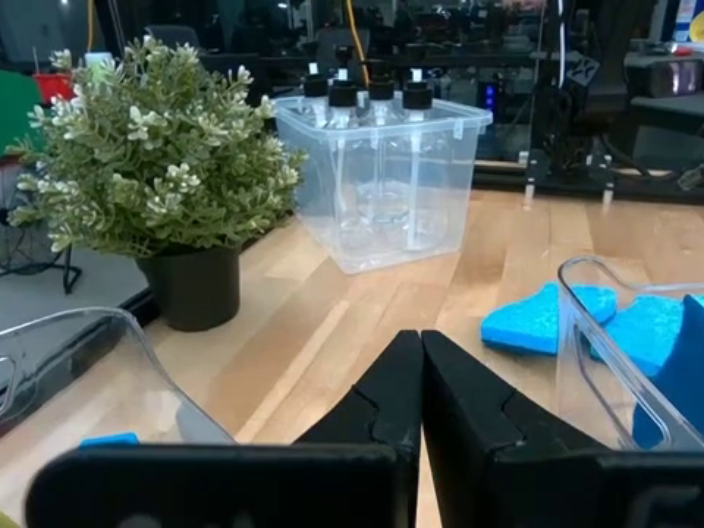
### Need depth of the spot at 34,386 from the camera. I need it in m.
0.337

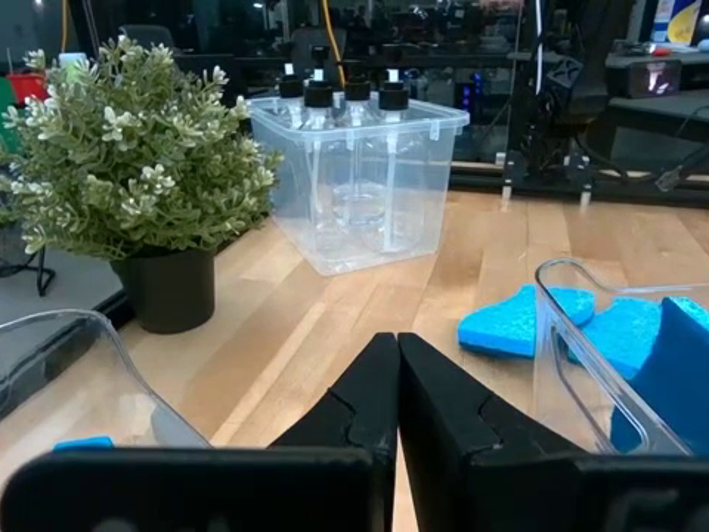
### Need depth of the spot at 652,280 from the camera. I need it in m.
0.482

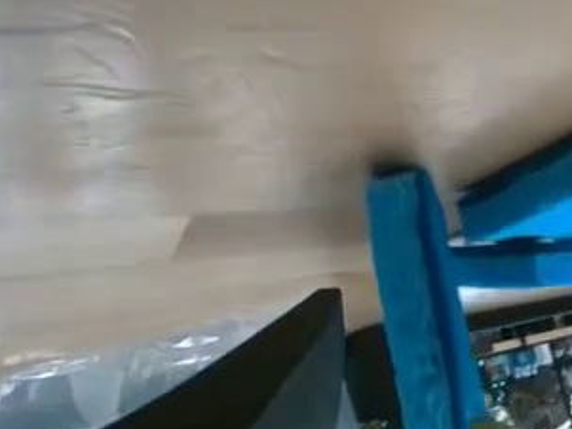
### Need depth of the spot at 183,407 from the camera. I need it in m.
0.066

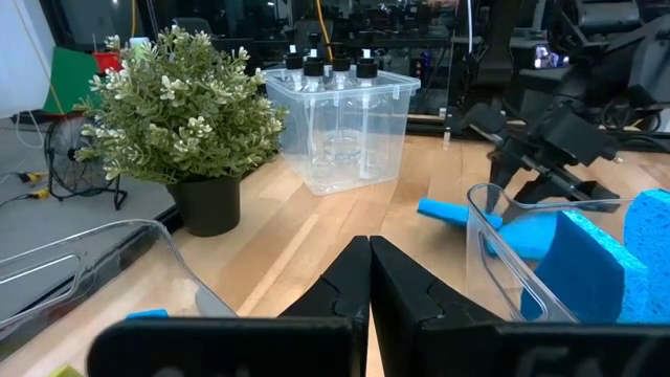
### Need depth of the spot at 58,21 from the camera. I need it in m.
3.529

